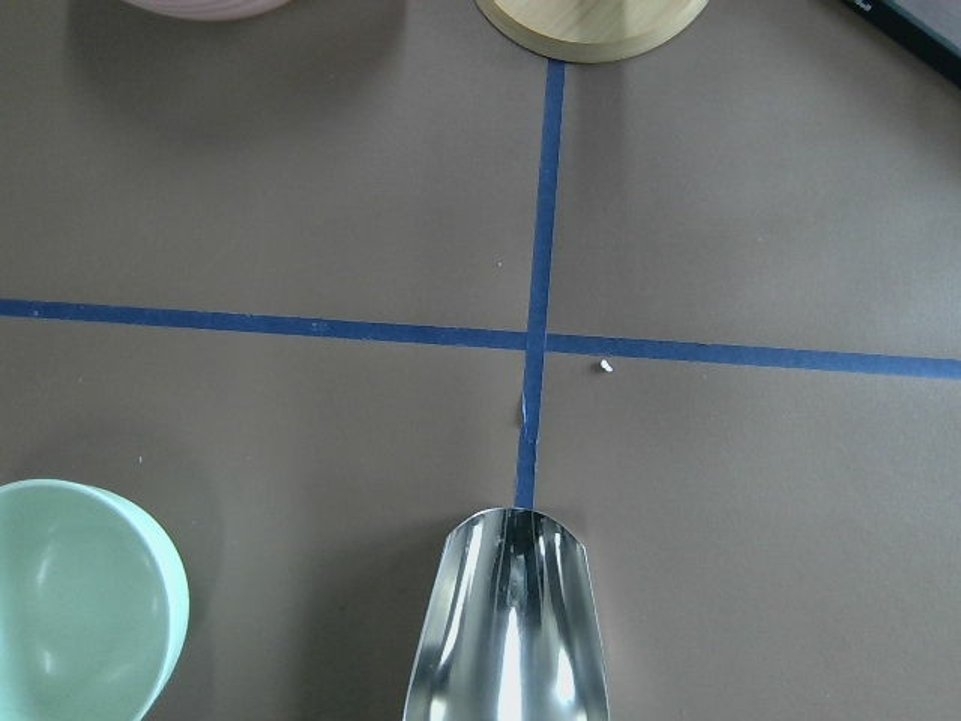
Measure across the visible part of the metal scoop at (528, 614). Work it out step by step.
Physical span ≈ 8.4 cm
Endpoints: (427, 614), (595, 614)
Span in pixels = 595 - 427 = 168 px
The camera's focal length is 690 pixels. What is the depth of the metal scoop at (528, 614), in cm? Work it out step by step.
Depth = focal length · physical span / span in pixels = 690 · 8.4 / 168 = 34.5 cm
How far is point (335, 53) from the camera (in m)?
0.398
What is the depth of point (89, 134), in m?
0.405
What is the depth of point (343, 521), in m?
0.377
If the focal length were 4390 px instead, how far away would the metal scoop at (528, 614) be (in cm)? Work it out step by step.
Depth = focal length · physical span / span in pixels = 4390 · 8.4 / 168 = 219.5 cm
